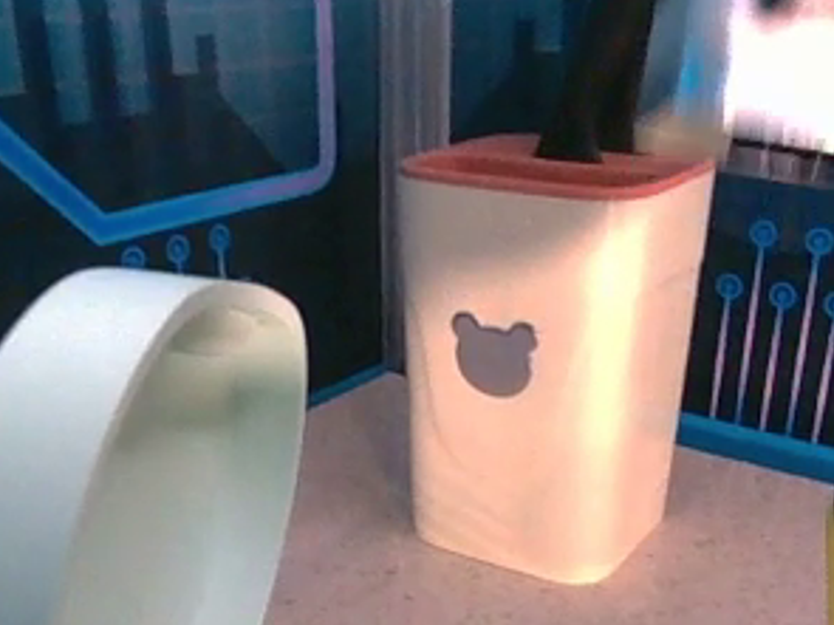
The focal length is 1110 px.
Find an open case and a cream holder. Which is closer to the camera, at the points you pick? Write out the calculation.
Open case: at (114, 572), depth ≈ 8.0 cm
Cream holder: at (595, 436), depth ≈ 53.2 cm
Compare the depths: 8.0 < 53.2
Closer to the camera: open case
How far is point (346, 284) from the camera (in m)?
0.84
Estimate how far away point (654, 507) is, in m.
0.61
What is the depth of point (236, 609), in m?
0.10
